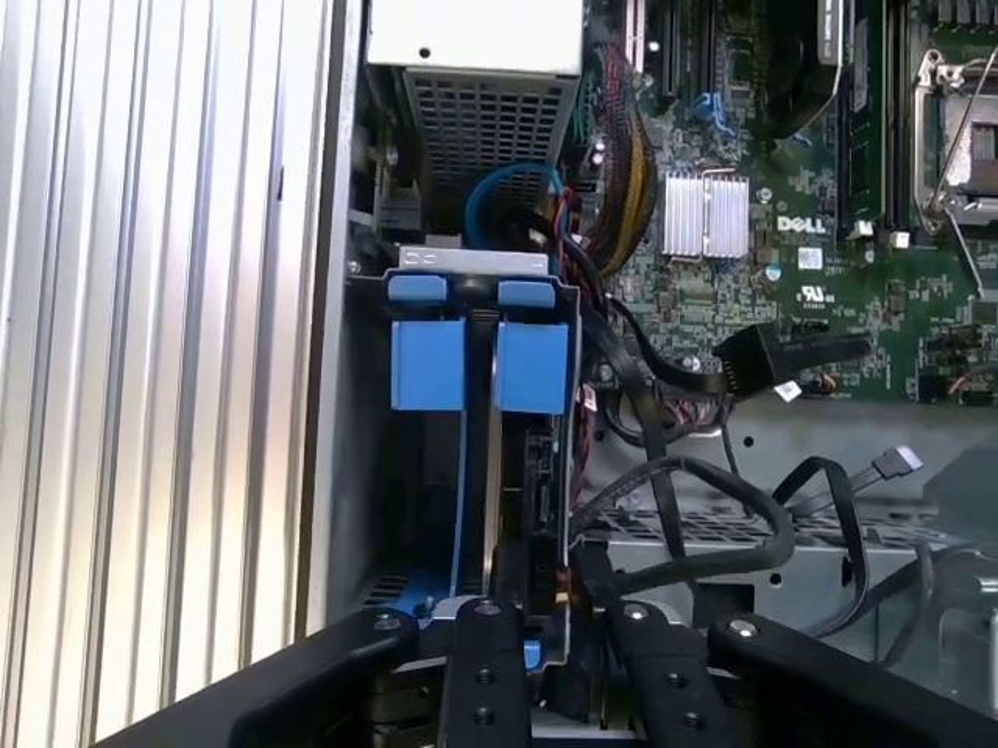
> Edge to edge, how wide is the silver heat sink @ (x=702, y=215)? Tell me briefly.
Width-wise, the silver heat sink @ (x=702, y=215) comes in at 5 cm.
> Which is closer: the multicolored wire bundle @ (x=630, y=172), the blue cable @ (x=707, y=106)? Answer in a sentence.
For the multicolored wire bundle @ (x=630, y=172) versus the blue cable @ (x=707, y=106), closer to the camera is the multicolored wire bundle.
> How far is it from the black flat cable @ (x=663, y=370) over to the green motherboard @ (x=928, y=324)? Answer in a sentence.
distance from the black flat cable @ (x=663, y=370) to the green motherboard @ (x=928, y=324) is roughly 15 cm
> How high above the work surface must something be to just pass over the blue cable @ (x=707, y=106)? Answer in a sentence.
The top of the blue cable @ (x=707, y=106) is 5 cm above the work surface.
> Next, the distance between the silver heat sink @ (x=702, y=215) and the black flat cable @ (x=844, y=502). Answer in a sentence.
A straight line from the silver heat sink @ (x=702, y=215) to the black flat cable @ (x=844, y=502) would be 16 cm long.
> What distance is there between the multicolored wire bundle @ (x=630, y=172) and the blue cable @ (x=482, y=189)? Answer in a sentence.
As the crow flies, the multicolored wire bundle @ (x=630, y=172) to the blue cable @ (x=482, y=189) is 6 cm.
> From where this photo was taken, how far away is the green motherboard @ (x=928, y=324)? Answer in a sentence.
From the look of it, the green motherboard @ (x=928, y=324) is 32 cm from the camera.
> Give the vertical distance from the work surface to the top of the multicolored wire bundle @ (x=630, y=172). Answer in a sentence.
The top of the multicolored wire bundle @ (x=630, y=172) is 11 cm above the work surface.
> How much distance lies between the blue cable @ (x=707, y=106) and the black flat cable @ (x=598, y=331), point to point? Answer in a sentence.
The real-world distance between the blue cable @ (x=707, y=106) and the black flat cable @ (x=598, y=331) is approximately 17 cm.
